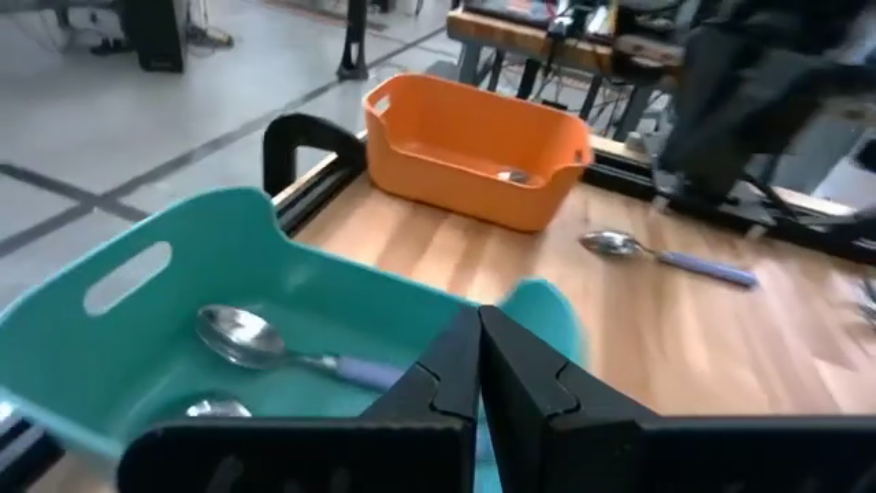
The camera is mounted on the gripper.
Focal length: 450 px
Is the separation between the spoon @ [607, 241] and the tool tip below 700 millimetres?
yes

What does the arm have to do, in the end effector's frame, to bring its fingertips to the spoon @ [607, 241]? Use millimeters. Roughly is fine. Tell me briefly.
Move 145 millimetres right, 78 millimetres down and 299 millimetres forward.

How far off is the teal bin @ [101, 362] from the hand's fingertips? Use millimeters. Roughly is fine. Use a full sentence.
From the end effector fingertips to the teal bin it is 177 millimetres.

